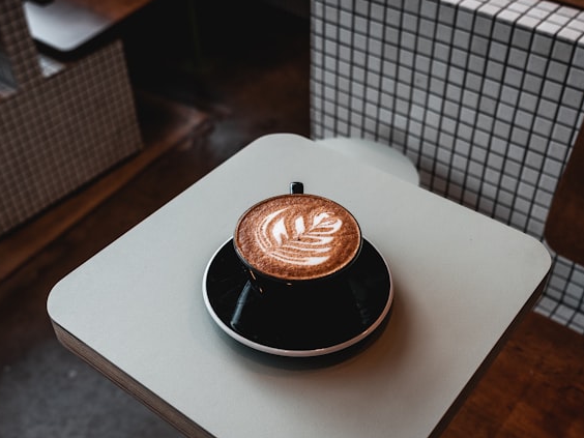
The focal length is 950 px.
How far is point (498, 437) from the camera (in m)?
0.980
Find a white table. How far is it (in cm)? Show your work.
Pixel: (329, 404)
Edge pixels: (56, 329), (503, 333)
Size in pixels = sqrt((503 - 56)**2 + (333 - 329)**2) = 447 px
Physical size ~ 36.0 cm
Distance from the camera = focal length * physical size / size in pixels = 950 * 36.0 / 447 = 76.5 cm
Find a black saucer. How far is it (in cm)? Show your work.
Pixel: (294, 316)
Edge pixels: (205, 303), (389, 308)
Size in pixels = sqrt((389 - 205)**2 + (308 - 303)**2) = 184 px
Physical size ~ 14.6 cm
Distance from the camera = focal length * physical size / size in pixels = 950 * 14.6 / 184 = 75.4 cm
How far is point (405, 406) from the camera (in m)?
0.708
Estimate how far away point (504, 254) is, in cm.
82.7
